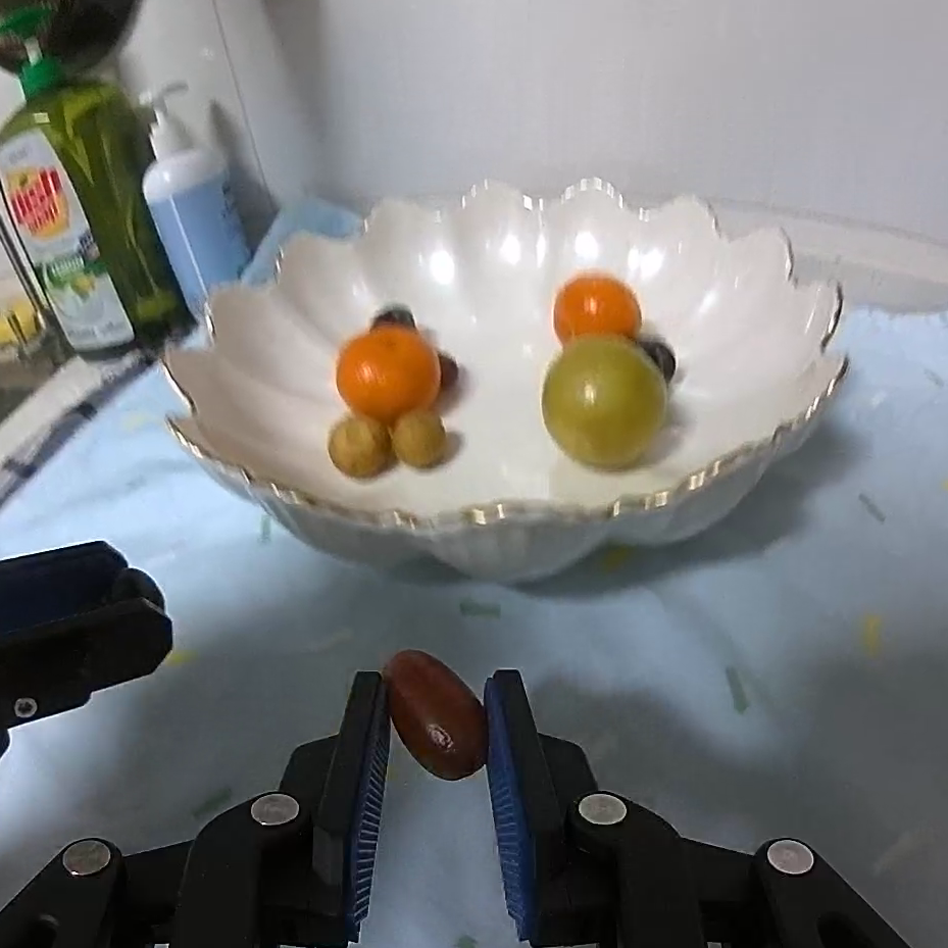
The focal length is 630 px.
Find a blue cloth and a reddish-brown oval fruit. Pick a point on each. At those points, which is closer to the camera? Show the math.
Blue cloth: pixel (887, 665), depth ≈ 16.3 cm
Reddish-brown oval fruit: pixel (438, 729), depth ≈ 11.5 cm
Depths: 11.5 < 16.3
Answer: reddish-brown oval fruit
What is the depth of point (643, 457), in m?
0.24
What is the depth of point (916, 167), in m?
0.24
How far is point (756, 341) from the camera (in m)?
0.24
